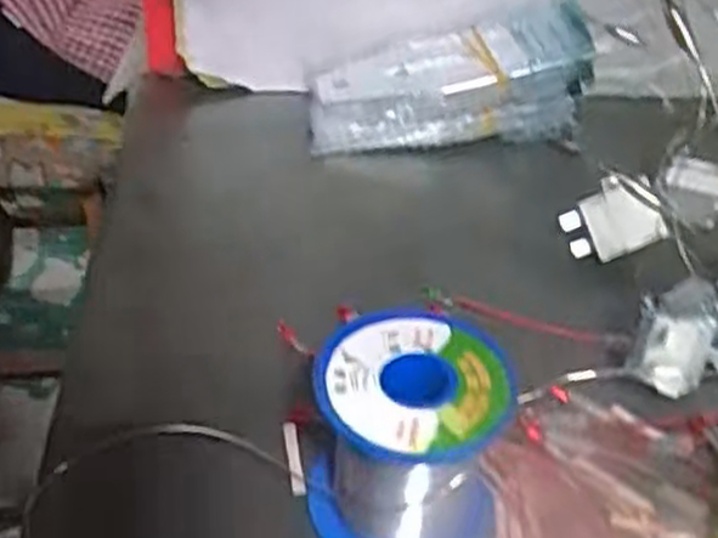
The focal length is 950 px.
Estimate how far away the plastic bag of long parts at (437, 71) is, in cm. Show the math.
Opposite edges: (310, 131), (595, 56)
Real span ≈ 16.9 cm
Apparent span = √((595 - 310)² + (131 - 56)²) = 295 px
Distance from the camera = focal length · real span / apparent span = 950 · 16.9 / 295 = 54.4 cm
